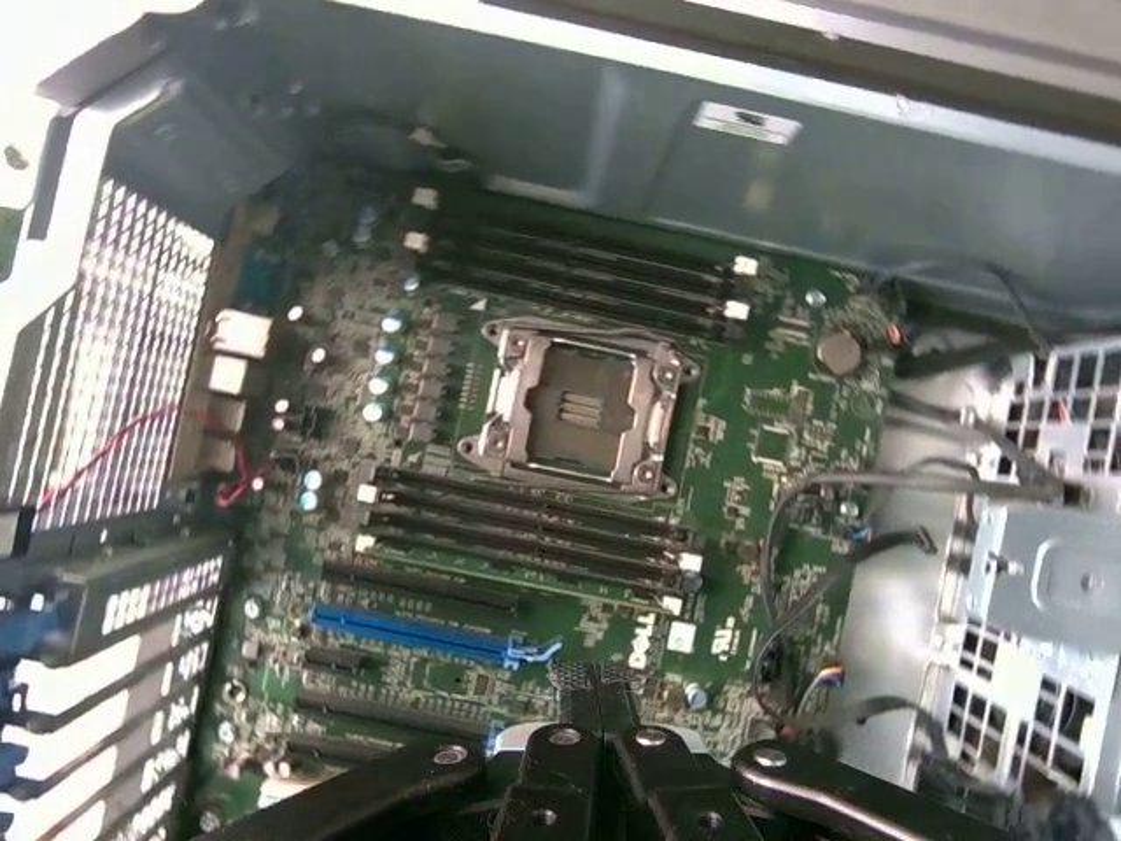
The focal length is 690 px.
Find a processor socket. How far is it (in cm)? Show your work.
Pixel: (582, 402)
Edge pixels: (491, 390), (670, 425)
Apparent size = sqrt((670 - 491)^2 + (425 - 390)^2) = 182 px
Actual size: about 8.4 cm
Distance from the camera = focal length * actual size / apparent size = 690 * 8.4 / 182 = 31.8 cm
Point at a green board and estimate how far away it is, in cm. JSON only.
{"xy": [764, 419], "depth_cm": 32.6}
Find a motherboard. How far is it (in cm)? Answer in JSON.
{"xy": [535, 416], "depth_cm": 32.0}
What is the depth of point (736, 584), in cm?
32.4
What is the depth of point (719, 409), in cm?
32.6
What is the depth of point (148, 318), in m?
0.248
